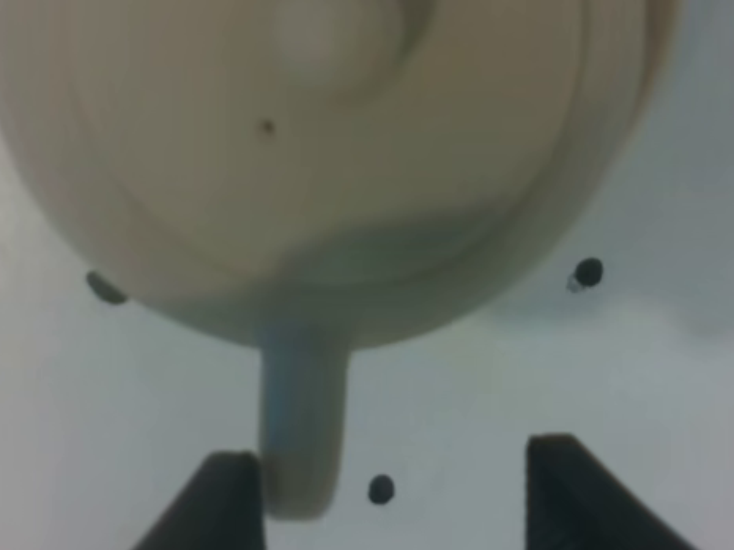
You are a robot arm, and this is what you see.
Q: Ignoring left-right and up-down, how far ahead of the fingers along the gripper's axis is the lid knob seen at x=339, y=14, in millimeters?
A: Roughly 64 mm
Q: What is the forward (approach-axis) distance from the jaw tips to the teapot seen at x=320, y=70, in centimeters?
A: Roughly 6.4 cm
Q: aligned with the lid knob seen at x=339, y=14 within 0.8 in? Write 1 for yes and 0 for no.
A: 0
